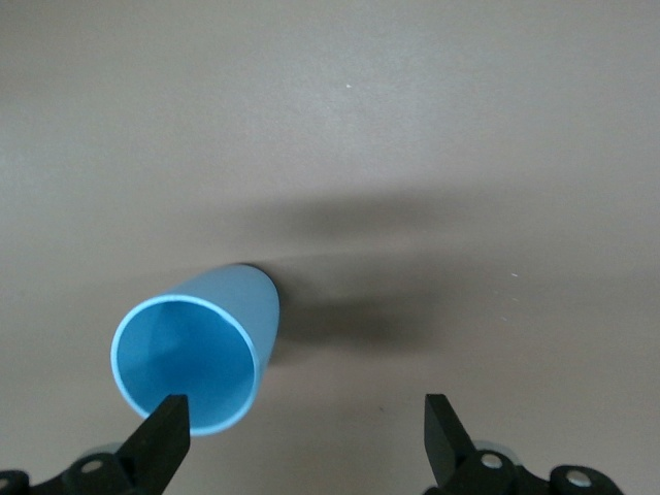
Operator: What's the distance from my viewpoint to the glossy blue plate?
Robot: I can't see the glossy blue plate here.
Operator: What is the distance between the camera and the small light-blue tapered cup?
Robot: The distance between the camera and the small light-blue tapered cup comes out to 11.0 inches.
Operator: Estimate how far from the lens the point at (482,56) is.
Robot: The distance from the camera to the point at (482,56) is 10.0 inches.
